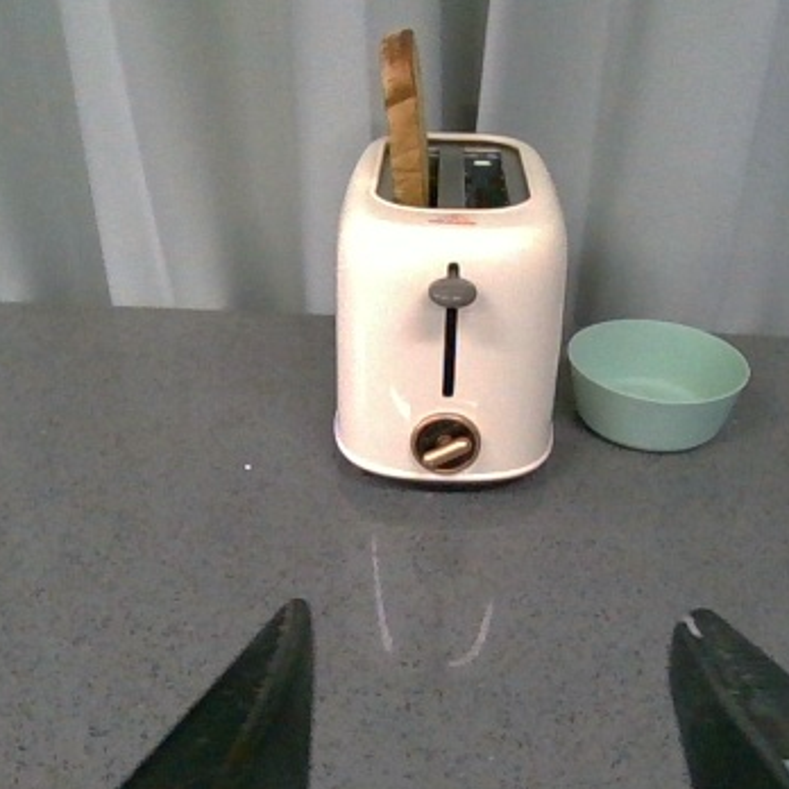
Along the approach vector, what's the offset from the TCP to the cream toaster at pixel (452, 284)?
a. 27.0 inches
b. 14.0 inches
b
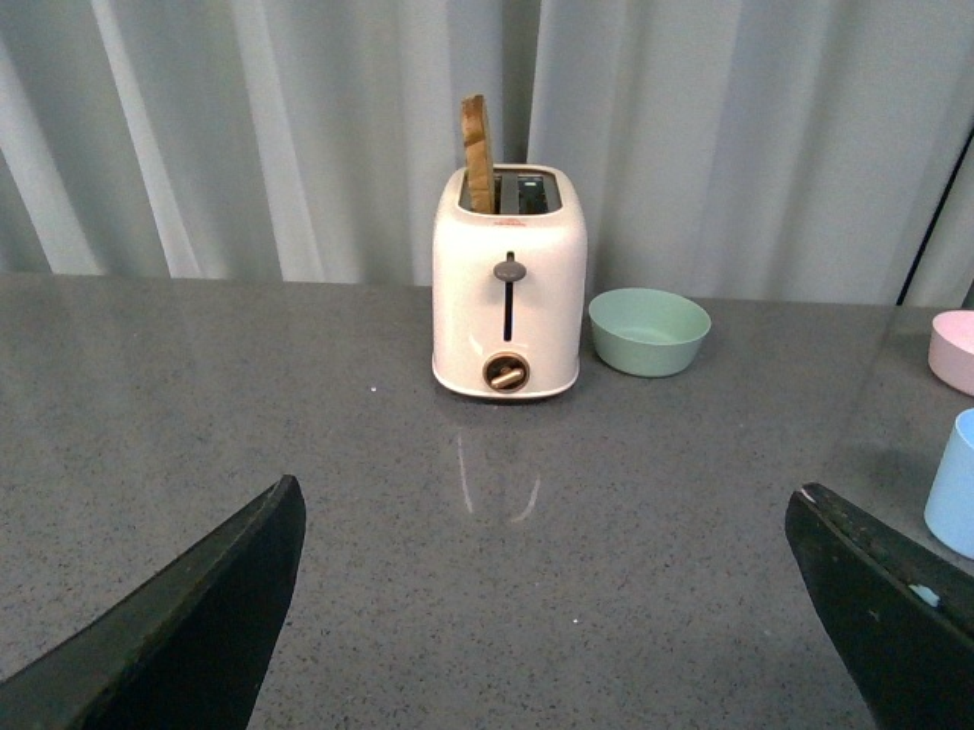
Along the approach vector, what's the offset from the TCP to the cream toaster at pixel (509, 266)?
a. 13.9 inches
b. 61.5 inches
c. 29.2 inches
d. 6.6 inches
a
